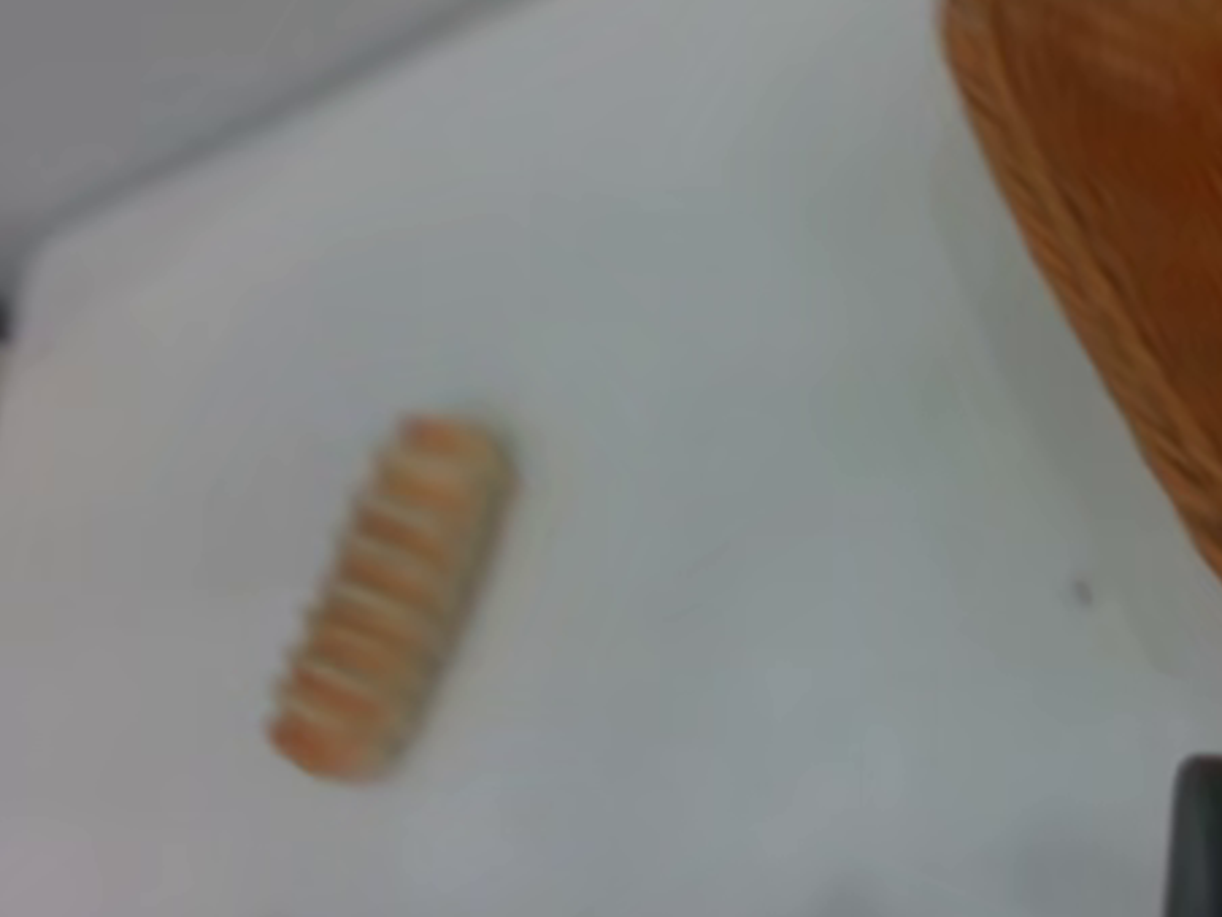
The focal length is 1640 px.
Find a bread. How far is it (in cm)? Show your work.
Location: (390, 593)
Edge pixels: (321, 778), (469, 415)
Size in pixels = sqrt((469 - 321)**2 + (778 - 415)**2) = 392 px
Real size ~ 14.4 cm
Distance = focal length * real size / size in pixels = 1640 * 14.4 / 392 = 60.2 cm
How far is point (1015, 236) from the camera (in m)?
0.542
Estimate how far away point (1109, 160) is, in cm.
46.7
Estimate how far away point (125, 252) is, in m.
0.920
